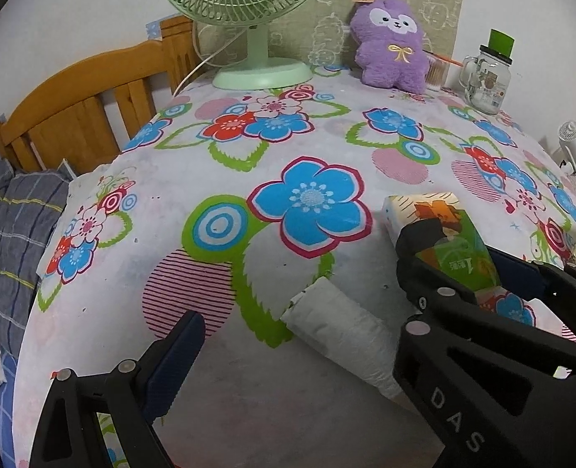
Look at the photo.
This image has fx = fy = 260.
distance camera to the white cloth roll located at (x=342, y=334) = 97 mm.
estimated 3D distance, the white cloth roll located at (x=342, y=334) to the surface at (x=336, y=397) = 34 mm.
viewer distance to the surface at (x=349, y=345) = 95 mm.
farther from lens, the surface at (x=385, y=103) or the surface at (x=312, y=67) = The surface at (x=312, y=67).
the surface at (x=257, y=283) or the surface at (x=336, y=397) farther away = The surface at (x=257, y=283).
depth at the surface at (x=241, y=74) = 345 mm.
the surface at (x=348, y=118) depth (from camera) = 271 mm.
real distance the surface at (x=349, y=345) to the surface at (x=385, y=103) = 344 mm.
